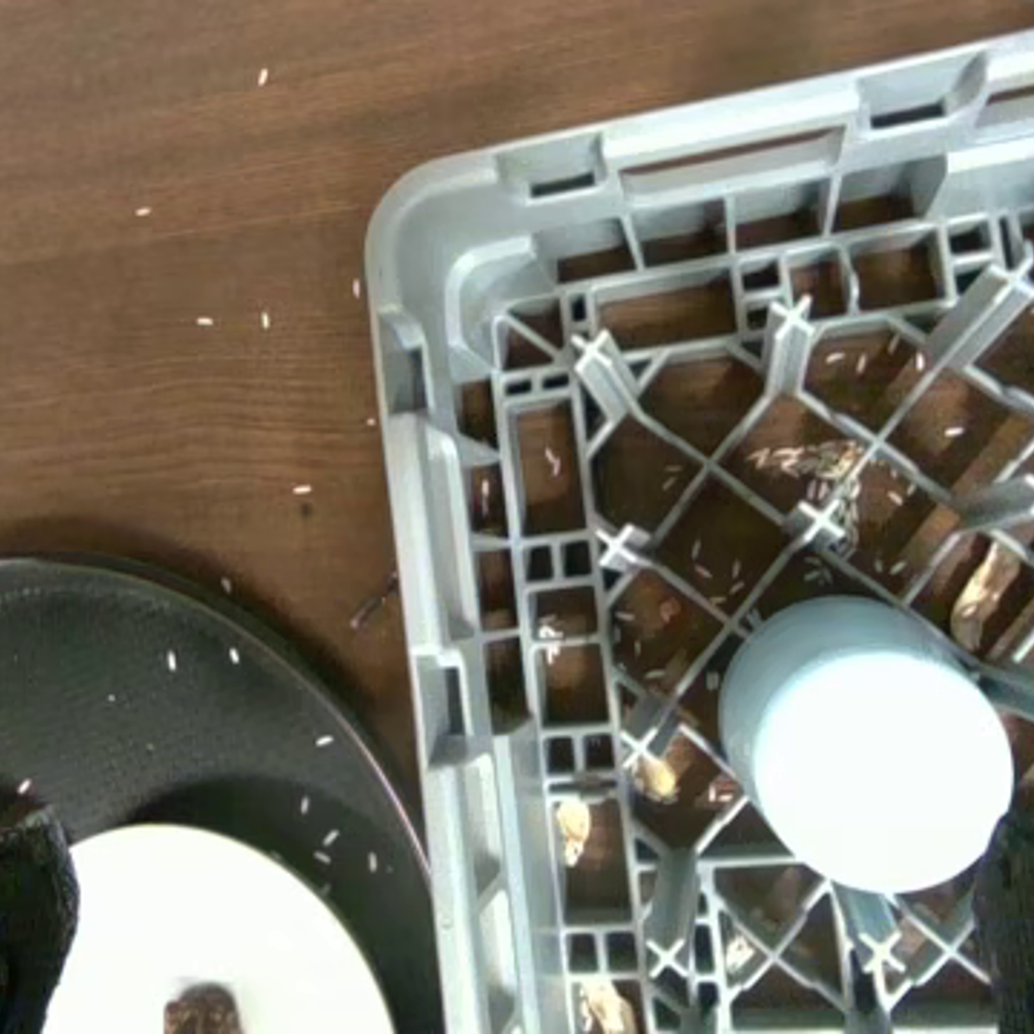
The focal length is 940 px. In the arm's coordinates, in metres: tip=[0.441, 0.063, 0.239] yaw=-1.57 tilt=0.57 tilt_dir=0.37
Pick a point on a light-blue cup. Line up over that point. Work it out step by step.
Light-blue cup: at (868, 751)
Going straight down, the gripper lands at: (668, 678)
Offset right in the picture ≈ 0.053 m
Offset up in the picture ≈ -0.008 m
Picture right, in the arm's axes = (cos(yaw), sin(yaw)) = (cos(-1.57), sin(-1.57)) = (0.001, -1.000)
Picture up, in the arm's axes = (-sin(yaw), cos(yaw)) = (1.000, 0.001)
Move = offset right · picture right + offset up · picture up = 0.053 · (0.001, -1.000) + (-0.008) · (1.000, 0.001) = (-0.008, -0.053) m
Goal = tip + move = (0.441, 0.063) + (-0.008, -0.053) = (0.433, 0.010) m
Distance to move = √((-0.008)² + (-0.053)²) = 0.054 m
Already lined up (within 0.02 m)? 0.054 ≥ 0.02, so no
